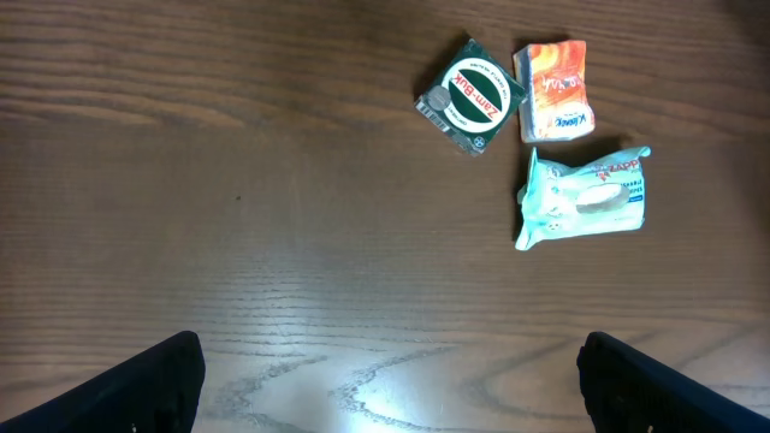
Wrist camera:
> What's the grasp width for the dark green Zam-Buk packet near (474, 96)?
61mm
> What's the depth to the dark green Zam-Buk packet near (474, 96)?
297mm
